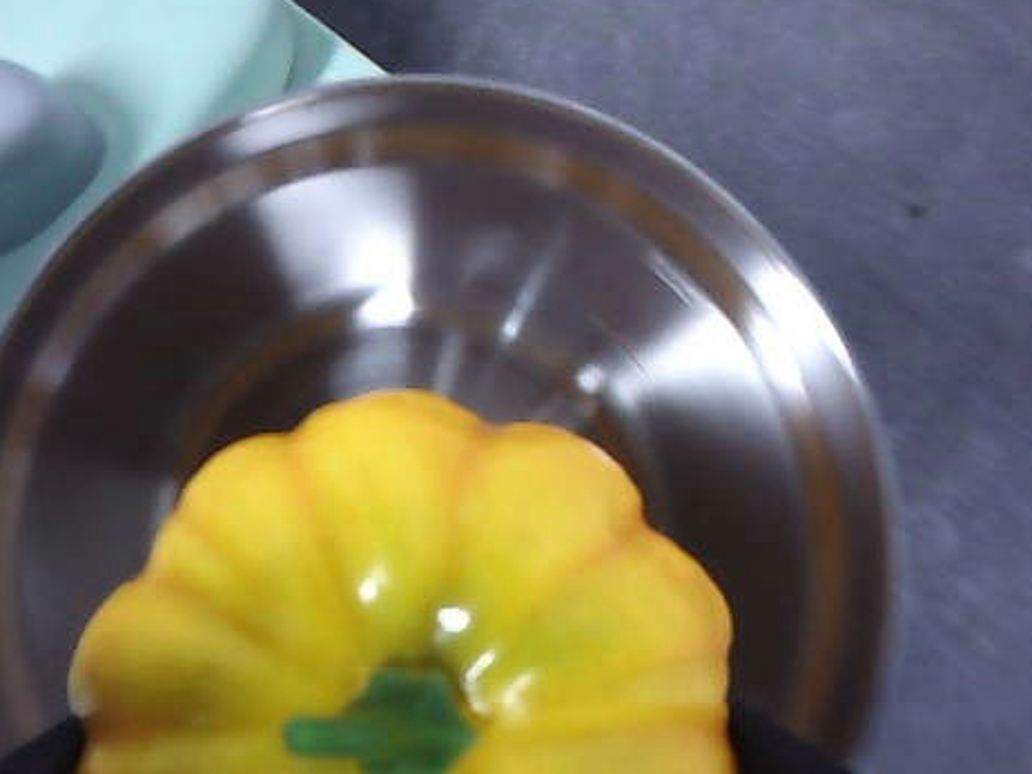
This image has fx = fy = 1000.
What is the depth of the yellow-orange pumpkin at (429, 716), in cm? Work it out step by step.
Physical size ~ 6.7 cm
Edge pixels: (89, 730), (724, 704)
Apparent size = sqrt((724 - 89)**2 + (730 - 704)**2) = 636 px
Depth = focal length * physical size / apparent size = 1000 * 6.7 / 636 = 10.5 cm
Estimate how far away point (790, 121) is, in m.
0.316
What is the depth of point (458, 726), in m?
0.098
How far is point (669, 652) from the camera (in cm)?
10.2
